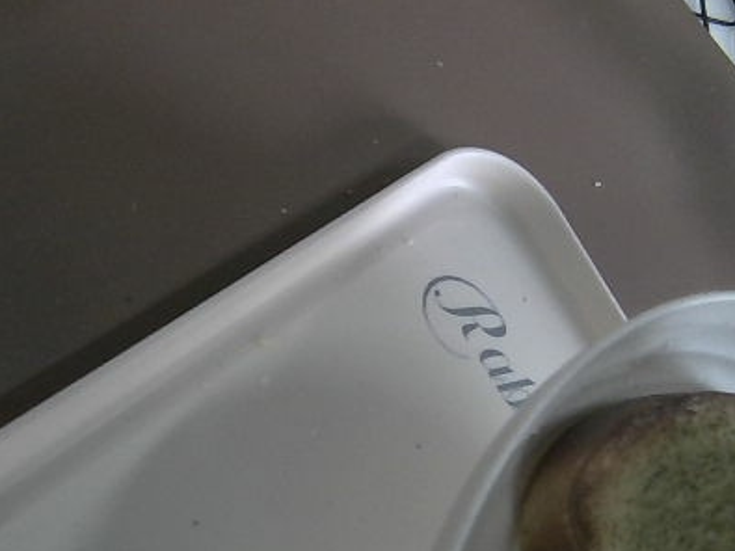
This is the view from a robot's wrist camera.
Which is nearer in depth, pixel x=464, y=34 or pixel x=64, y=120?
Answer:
pixel x=64, y=120
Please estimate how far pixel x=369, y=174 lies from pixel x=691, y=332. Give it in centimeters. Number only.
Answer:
9.9
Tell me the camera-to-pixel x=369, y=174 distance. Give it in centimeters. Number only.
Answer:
25.2
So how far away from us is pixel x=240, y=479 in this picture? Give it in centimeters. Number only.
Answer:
19.4
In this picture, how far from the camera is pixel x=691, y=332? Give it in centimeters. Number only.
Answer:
20.2
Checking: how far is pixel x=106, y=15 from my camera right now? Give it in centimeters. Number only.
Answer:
21.6
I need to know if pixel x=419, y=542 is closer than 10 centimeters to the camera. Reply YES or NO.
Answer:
NO.
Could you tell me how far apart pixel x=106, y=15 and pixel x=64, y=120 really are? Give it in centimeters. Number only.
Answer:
3.3
